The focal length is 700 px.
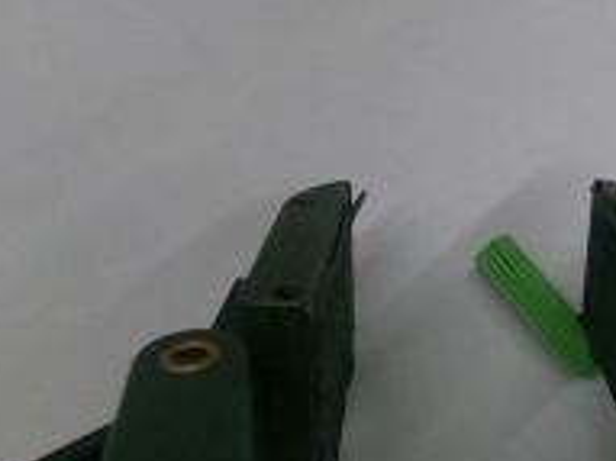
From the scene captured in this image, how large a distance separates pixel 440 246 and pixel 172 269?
0.146 ft

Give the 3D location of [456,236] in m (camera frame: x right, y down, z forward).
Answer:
(0.025, 0.001, 0.117)

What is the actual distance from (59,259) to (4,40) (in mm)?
47

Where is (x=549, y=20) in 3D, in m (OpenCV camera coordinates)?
(0.047, -0.041, 0.130)

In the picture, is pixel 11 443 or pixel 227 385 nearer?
pixel 227 385

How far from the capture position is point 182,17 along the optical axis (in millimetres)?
137

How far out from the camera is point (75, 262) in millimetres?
122

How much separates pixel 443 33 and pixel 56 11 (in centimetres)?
7.5

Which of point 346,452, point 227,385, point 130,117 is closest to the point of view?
point 227,385

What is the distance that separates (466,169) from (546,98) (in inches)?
0.84

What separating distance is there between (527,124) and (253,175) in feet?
0.164

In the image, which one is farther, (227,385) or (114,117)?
(114,117)

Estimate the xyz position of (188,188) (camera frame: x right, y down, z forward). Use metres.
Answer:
(-0.020, -0.007, 0.124)

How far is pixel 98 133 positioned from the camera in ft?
0.426

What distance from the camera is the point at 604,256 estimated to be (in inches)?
3.38

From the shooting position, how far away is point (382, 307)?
0.374 ft

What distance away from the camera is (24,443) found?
0.368 ft

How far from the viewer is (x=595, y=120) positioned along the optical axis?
0.122m

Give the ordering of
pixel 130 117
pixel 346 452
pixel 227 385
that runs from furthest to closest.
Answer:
pixel 130 117, pixel 346 452, pixel 227 385

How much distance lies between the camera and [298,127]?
127mm

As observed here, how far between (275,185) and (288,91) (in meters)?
0.019

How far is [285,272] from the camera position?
0.077 meters

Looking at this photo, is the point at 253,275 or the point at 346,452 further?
the point at 346,452
